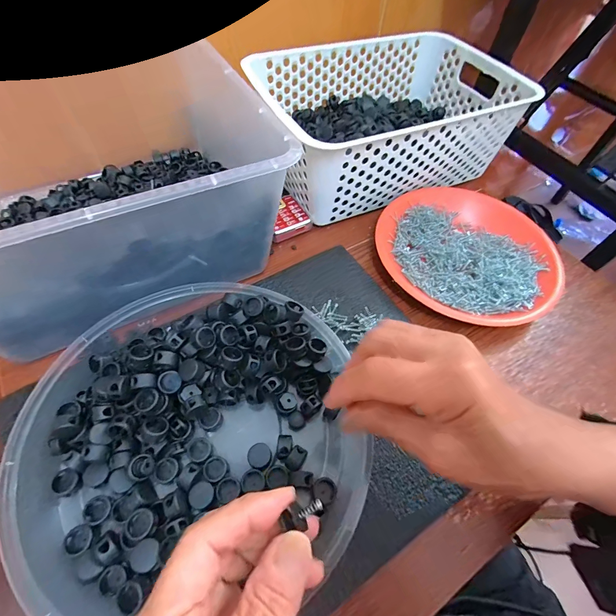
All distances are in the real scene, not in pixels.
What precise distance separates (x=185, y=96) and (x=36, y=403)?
384 mm

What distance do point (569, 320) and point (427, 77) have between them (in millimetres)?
392

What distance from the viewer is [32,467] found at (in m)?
0.216

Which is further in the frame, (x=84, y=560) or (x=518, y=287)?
(x=518, y=287)

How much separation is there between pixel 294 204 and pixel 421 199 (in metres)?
0.155

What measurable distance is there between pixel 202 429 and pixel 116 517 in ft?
0.243

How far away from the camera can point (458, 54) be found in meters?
0.443

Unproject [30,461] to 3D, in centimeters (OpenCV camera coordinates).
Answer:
(-18.3, 10.1, 21.7)

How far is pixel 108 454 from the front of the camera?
0.753ft

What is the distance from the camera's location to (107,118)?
42.4 cm

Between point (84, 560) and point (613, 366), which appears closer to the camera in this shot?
point (84, 560)

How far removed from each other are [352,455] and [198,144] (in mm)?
430

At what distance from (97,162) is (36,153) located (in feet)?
0.214

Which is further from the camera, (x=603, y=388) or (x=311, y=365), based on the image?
(x=603, y=388)

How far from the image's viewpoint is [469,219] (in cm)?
40.6

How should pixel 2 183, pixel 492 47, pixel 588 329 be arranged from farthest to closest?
pixel 492 47 > pixel 2 183 > pixel 588 329

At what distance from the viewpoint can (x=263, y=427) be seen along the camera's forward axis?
0.267 meters

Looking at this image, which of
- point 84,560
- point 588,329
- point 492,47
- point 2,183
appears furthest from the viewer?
point 492,47

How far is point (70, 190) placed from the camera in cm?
39.1

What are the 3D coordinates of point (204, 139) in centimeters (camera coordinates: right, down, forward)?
(-14.0, -22.7, 44.4)

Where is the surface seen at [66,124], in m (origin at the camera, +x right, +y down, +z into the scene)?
(-0.304, -0.231, 0.415)

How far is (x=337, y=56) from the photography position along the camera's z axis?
427 millimetres

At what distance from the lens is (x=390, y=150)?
0.331 metres
